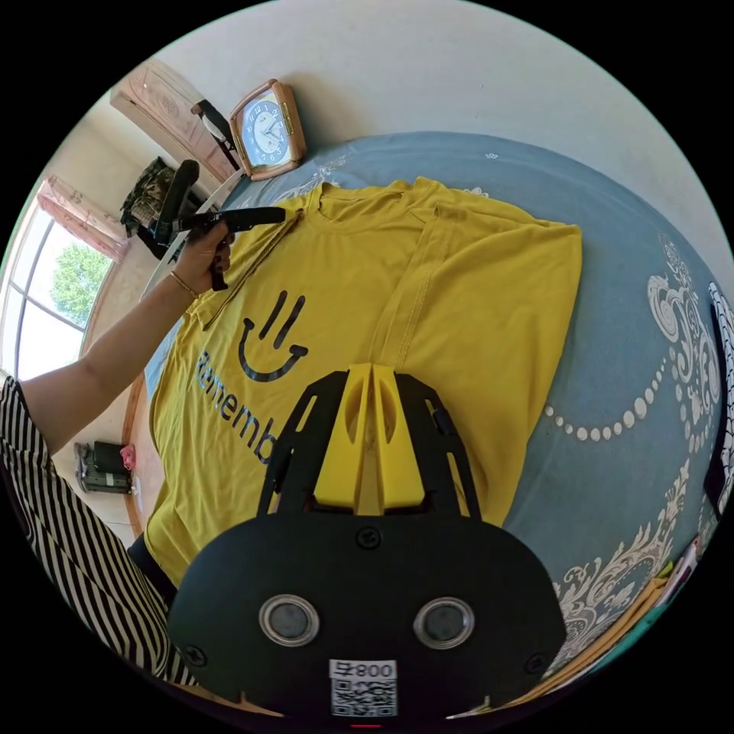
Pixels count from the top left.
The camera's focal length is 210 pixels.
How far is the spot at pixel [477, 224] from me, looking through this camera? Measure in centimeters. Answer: Roughly 21.3 cm
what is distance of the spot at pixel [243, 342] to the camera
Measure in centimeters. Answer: Roughly 32.4 cm
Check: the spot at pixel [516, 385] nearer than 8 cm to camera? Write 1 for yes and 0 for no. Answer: 0
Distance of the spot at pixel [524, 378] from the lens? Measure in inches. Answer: Roughly 6.3 in
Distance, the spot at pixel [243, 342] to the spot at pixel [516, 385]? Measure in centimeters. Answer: Roughly 38.4 cm
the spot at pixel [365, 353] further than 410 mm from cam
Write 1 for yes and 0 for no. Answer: 0
